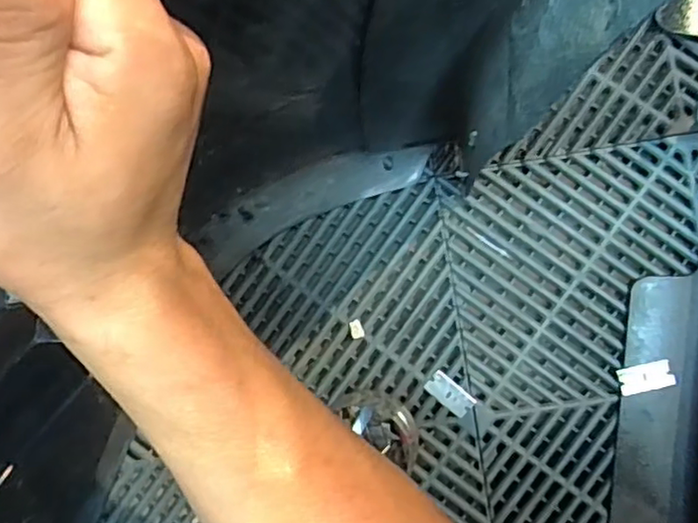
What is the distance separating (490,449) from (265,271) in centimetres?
23.4

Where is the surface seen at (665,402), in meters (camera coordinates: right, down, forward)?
(0.242, 0.108, 0.480)

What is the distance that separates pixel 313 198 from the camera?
0.533 meters

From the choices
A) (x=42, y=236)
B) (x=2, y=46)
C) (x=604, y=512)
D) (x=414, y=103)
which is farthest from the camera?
(x=604, y=512)

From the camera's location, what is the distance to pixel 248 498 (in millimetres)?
217

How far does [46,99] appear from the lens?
150mm

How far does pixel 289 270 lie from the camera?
1.777 ft

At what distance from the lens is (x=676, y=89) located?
1.617 feet

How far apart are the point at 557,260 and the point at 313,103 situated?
232mm

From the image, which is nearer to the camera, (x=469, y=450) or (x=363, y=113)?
(x=363, y=113)

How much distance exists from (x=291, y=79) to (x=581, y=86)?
0.846ft

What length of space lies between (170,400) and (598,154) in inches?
16.30

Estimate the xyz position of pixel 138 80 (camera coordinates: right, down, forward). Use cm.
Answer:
(-5.1, -4.4, 16.0)

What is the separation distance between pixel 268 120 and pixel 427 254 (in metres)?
0.173

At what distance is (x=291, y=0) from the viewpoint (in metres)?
0.285

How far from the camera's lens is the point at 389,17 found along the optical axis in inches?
12.05

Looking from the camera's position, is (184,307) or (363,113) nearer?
(184,307)

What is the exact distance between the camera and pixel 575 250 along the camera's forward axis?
504mm

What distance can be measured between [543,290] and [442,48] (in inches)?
9.11

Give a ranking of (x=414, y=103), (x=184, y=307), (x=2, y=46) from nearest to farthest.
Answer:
(x=2, y=46)
(x=184, y=307)
(x=414, y=103)

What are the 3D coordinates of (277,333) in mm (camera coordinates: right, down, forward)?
(-59, 60, 544)

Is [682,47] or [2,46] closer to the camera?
[2,46]

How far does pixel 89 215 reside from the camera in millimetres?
167
